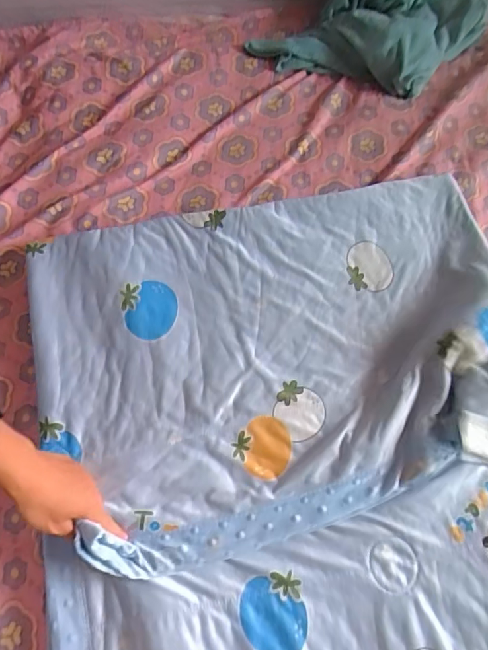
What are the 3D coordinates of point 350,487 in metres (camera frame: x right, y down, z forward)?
(0.120, 0.184, 0.555)

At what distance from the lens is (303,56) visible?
727mm

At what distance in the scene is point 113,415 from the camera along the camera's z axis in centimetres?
56.4

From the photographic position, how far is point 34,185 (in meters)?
0.686

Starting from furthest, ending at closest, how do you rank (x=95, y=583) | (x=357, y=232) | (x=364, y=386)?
(x=357, y=232), (x=364, y=386), (x=95, y=583)

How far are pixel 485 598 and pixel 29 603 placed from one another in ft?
1.601

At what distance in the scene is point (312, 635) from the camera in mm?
515

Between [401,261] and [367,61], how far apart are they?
1.016ft

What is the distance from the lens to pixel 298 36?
0.724m

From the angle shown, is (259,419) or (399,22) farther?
(399,22)

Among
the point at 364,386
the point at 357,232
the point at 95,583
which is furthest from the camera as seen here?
the point at 357,232

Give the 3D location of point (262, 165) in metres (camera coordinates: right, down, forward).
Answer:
(0.027, -0.235, 0.700)

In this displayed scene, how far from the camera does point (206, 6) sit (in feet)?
2.640

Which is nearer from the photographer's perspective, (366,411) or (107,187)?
(366,411)

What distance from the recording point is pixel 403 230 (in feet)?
2.167

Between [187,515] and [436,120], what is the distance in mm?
650

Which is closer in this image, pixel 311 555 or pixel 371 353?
pixel 311 555

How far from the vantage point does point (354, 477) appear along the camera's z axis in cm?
55.6

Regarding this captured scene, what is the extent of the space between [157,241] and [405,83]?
0.442m

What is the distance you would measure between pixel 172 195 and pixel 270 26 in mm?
349

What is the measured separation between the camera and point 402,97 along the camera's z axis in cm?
73.2

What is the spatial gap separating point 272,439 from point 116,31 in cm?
69.7

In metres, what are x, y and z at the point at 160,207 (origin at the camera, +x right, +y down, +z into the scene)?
(-0.120, -0.168, 0.682)
